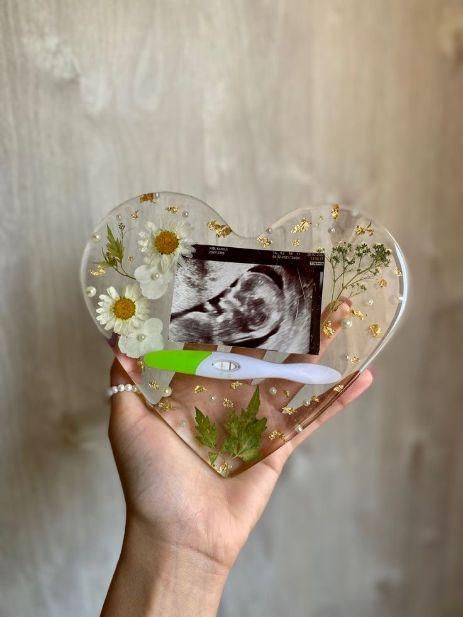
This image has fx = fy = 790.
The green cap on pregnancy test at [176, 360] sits 530 millimetres from the camera.
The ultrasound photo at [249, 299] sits 531 millimetres from the camera.
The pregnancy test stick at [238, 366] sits 527 millimetres from the camera.
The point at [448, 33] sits 602 millimetres from the camera.
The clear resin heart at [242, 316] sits 531 millimetres from the camera.
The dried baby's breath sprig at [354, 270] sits 535 millimetres from the camera.
